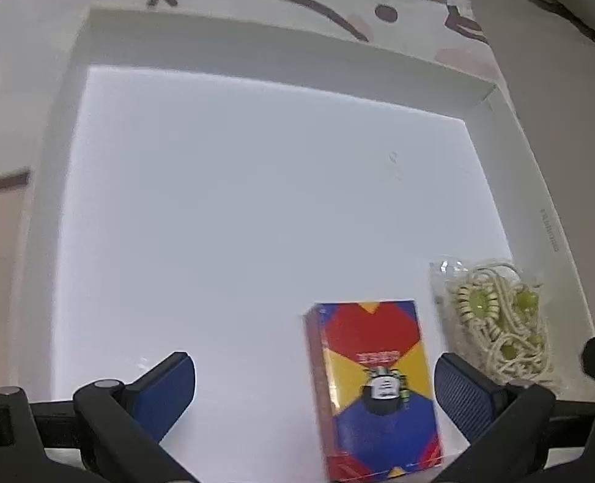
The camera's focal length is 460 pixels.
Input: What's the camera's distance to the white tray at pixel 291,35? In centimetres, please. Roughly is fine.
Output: The depth is 28 cm.
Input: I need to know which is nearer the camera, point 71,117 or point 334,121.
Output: I'd say point 71,117.
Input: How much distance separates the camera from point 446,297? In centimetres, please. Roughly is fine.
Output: 27 cm or so.
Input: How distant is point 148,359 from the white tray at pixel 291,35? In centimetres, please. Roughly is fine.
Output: Roughly 22 cm in a straight line.
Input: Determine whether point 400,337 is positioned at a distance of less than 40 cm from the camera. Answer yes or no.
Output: yes
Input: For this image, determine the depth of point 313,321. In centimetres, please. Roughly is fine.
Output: The depth is 23 cm.
